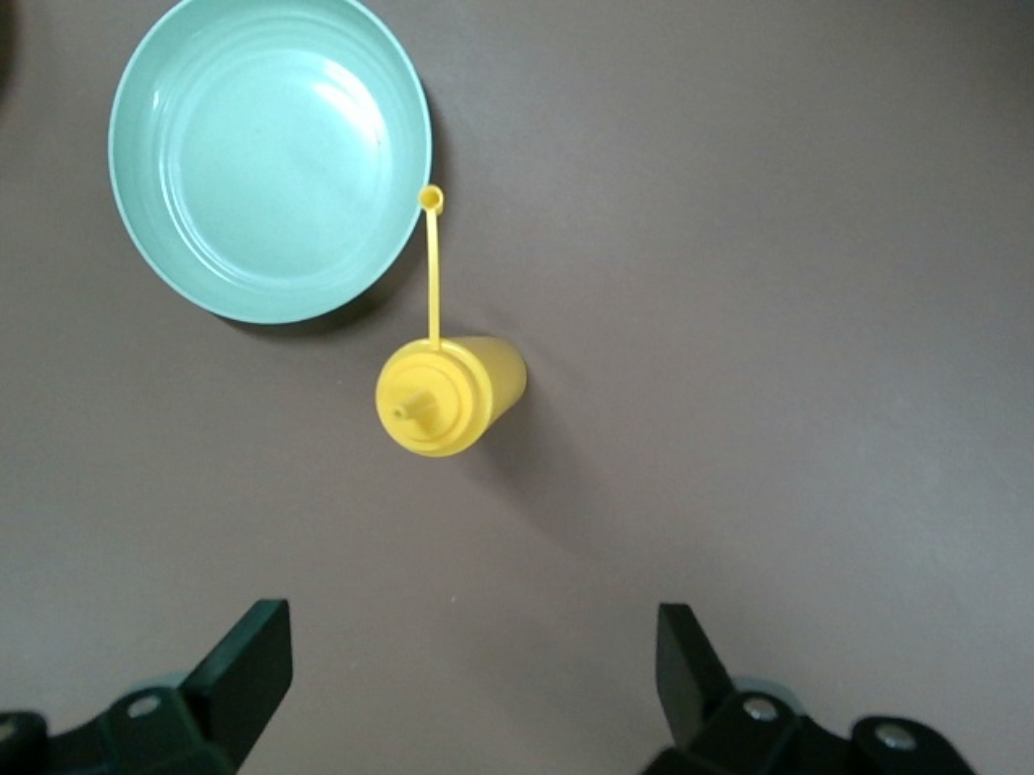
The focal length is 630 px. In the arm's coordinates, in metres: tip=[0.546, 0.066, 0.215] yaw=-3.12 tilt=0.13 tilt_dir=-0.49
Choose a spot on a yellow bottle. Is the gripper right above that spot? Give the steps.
Yellow bottle: pixel (443, 388)
Going straight down, the gripper lands at: (540, 468)
Offset right in the picture ≈ -0.026 m
Offset up in the picture ≈ 0.057 m
Picture right, in the arm's axes = (cos(yaw), sin(yaw)) = (cos(-3.12), sin(-3.12)) = (-1.000, -0.022)
Picture up, in the arm's axes = (-sin(yaw), cos(yaw)) = (0.022, -1.000)
Move = offset right × picture right + offset up × picture up = -0.026 × (-1.000, -0.022) + 0.057 × (0.022, -1.000) = (0.027, -0.056) m
Goal = tip + move = (0.546, 0.066) + (0.027, -0.056) = (0.573, 0.010) m
Distance to move = √(0.027² + (-0.056)²) = 0.062 m
Lined up (within 0.02 m)? 0.062 ≥ 0.02, so no
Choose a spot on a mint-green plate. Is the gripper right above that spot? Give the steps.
Mint-green plate: pixel (270, 133)
Going straight down, the gripper lands at: (540, 468)
Offset right in the picture ≈ -0.164 m
Offset up in the picture ≈ 0.209 m
Picture right, in the arm's axes = (cos(yaw), sin(yaw)) = (cos(-3.12), sin(-3.12)) = (-1.000, -0.022)
Picture up, in the arm's axes = (-sin(yaw), cos(yaw)) = (0.022, -1.000)
Move = offset right × picture right + offset up × picture up = -0.164 × (-1.000, -0.022) + 0.209 × (0.022, -1.000) = (0.169, -0.205) m
Goal = tip + move = (0.546, 0.066) + (0.169, -0.205) = (0.715, -0.139) m
Distance to move = √(0.169² + (-0.205)²) = 0.266 m
Lined up (within 0.02 m)? 0.266 ≥ 0.02, so no
